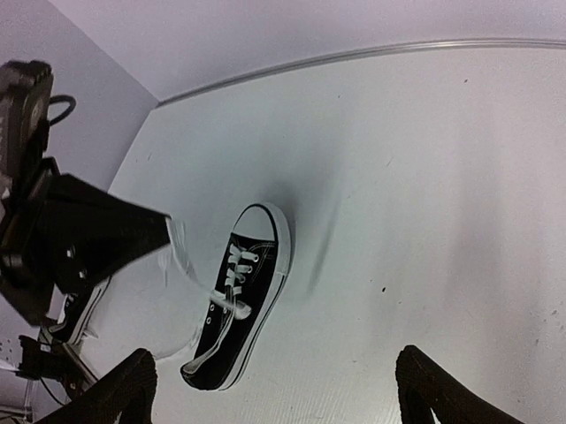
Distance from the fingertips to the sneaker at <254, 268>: 27.5 centimetres.
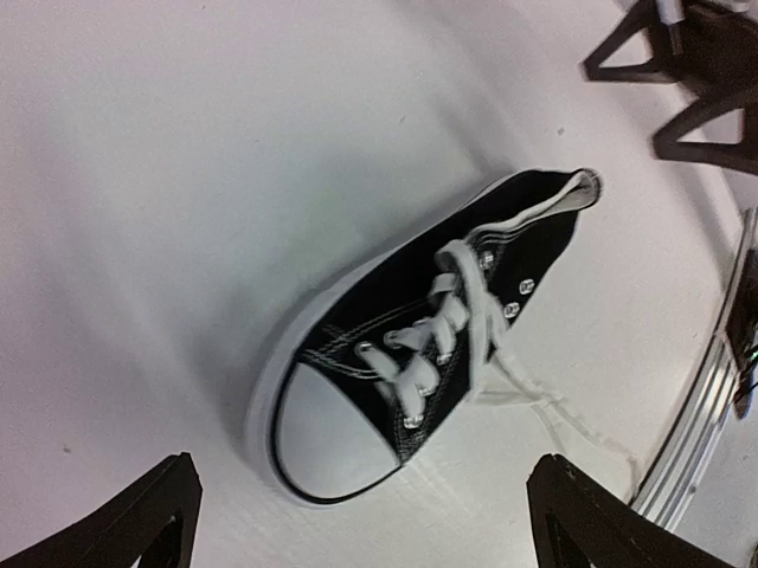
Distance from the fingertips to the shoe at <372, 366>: 8.6 centimetres.
